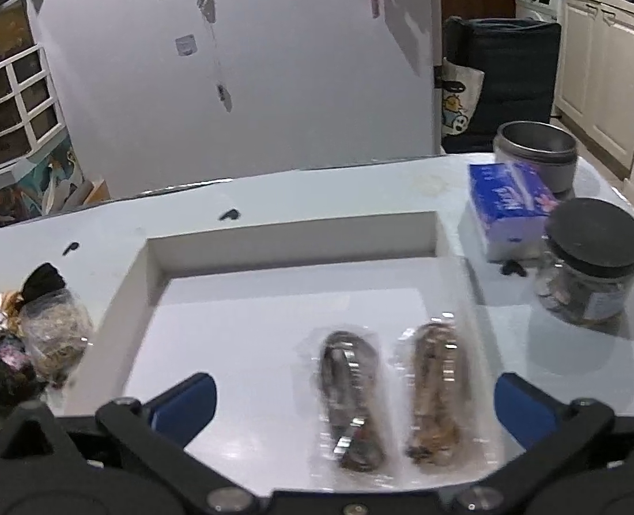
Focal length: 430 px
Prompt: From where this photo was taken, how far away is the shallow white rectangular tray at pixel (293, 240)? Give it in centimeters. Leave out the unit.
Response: 45

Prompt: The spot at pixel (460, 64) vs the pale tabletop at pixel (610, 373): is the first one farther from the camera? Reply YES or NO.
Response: YES

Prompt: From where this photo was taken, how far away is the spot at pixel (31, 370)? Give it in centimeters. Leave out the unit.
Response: 37

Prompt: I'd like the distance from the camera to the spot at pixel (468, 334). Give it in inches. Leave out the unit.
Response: 12

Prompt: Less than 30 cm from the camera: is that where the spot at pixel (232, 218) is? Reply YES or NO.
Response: NO

